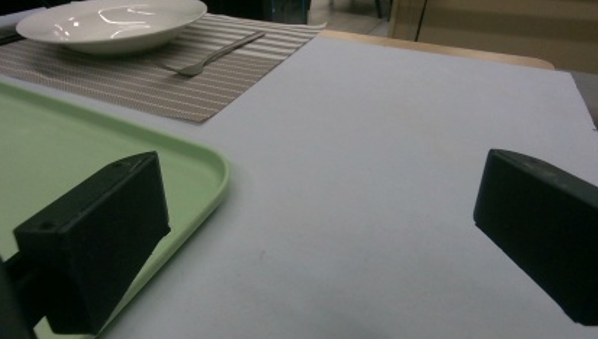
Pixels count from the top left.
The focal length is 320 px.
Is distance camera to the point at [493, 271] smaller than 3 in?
no

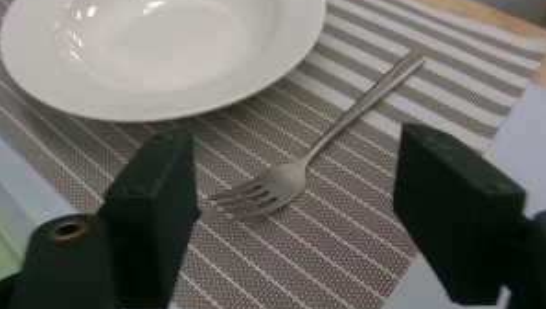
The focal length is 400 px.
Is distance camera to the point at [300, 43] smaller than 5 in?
no

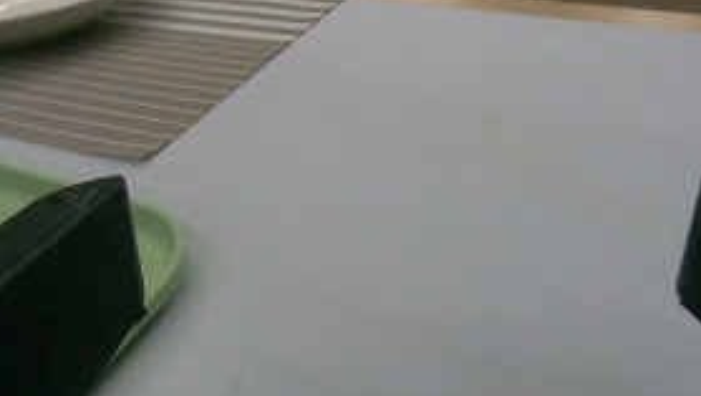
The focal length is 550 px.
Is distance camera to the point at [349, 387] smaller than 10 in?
yes

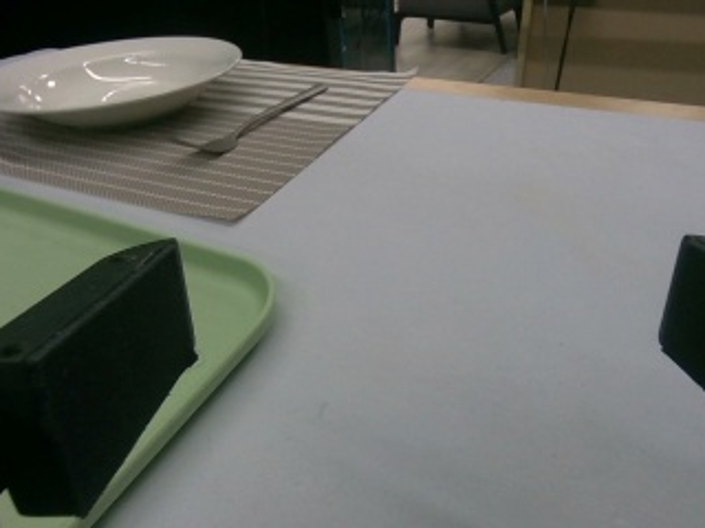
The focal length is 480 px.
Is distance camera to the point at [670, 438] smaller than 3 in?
no

